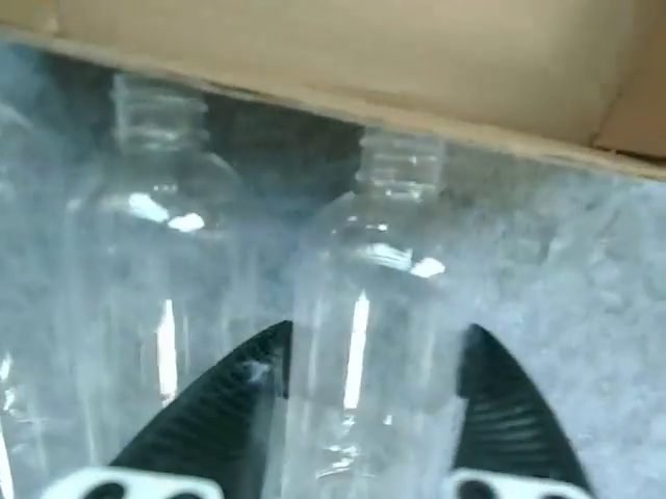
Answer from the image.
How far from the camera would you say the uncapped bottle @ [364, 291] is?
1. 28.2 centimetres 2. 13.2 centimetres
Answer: 2
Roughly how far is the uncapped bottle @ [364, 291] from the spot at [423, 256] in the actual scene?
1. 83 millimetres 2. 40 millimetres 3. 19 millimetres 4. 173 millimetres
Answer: 3
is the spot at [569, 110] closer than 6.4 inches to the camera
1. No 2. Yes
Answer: 2
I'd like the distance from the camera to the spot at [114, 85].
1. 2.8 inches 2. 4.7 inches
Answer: 2
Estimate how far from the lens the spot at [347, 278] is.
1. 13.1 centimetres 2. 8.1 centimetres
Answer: 1
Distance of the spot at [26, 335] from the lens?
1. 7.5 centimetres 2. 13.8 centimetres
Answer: 2
